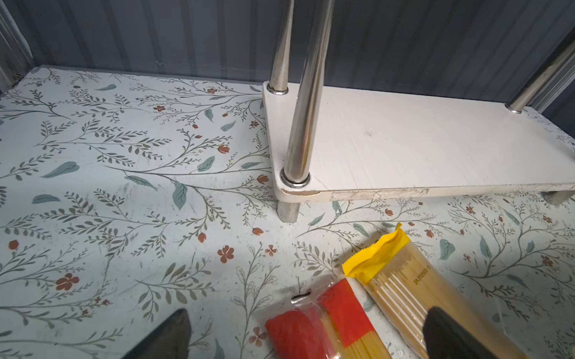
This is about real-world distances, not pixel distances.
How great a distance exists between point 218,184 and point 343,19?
38.4cm

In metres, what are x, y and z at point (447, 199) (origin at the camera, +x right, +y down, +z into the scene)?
(0.242, 0.028, 0.338)

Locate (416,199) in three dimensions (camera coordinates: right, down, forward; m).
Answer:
(0.187, 0.028, 0.329)

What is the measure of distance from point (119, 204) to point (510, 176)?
1.545ft

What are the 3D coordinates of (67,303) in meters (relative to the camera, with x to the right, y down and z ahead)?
(-0.177, 0.094, 0.206)

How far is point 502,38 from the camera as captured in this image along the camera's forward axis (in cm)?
51.7

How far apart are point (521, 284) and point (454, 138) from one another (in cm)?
19.0

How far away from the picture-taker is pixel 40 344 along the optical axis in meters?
0.188

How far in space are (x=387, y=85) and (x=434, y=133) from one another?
28.7cm

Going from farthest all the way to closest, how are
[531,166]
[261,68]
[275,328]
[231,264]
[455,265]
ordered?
[261,68] > [531,166] > [455,265] > [231,264] > [275,328]

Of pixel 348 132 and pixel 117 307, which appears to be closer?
pixel 117 307

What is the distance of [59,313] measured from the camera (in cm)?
20.1

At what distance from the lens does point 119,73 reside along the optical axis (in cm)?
43.1

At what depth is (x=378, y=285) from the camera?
213mm

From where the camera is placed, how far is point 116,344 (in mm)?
191

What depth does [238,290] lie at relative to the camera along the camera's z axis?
225mm

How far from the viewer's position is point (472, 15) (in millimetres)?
476

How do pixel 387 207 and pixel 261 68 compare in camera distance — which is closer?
pixel 387 207

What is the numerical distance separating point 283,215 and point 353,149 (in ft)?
0.361

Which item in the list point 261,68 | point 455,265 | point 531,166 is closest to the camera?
point 455,265

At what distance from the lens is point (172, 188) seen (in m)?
0.291

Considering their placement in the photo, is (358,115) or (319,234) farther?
(358,115)

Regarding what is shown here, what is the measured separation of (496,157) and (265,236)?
13.13 inches
